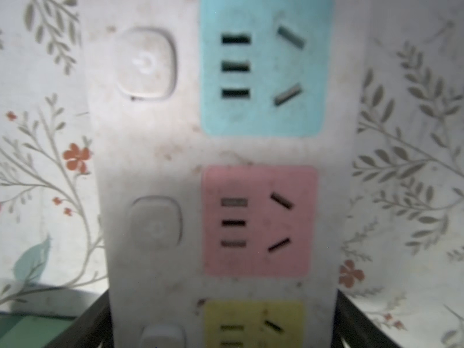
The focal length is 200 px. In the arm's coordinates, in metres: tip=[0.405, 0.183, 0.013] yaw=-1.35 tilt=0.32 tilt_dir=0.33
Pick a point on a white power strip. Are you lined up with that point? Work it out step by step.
White power strip: at (194, 295)
Where the gripper would land: (221, 280)
Offset right in the picture ≈ -0.008 m
Offset up in the picture ≈ 0.016 m (measured in the arm's xy plane; from this camera angle, the point appears below the landing spot)
Picture right, in the arm's axes = (cos(yaw), sin(yaw)) = (cos(-1.35), sin(-1.35)) = (0.219, -0.976)
Picture up, in the arm's axes = (-sin(yaw), cos(yaw)) = (0.976, 0.219)
Move = offset right × picture right + offset up × picture up = -0.008 × (0.219, -0.976) + 0.016 × (0.976, 0.219) = (0.014, 0.011) m
Target = tip + move = (0.405, 0.183) + (0.014, 0.011) = (0.419, 0.194) m
Distance to move = √(0.014² + 0.011²) = 0.018 m
Lined up (within 0.02 m)? 0.018 < 0.02, so yes
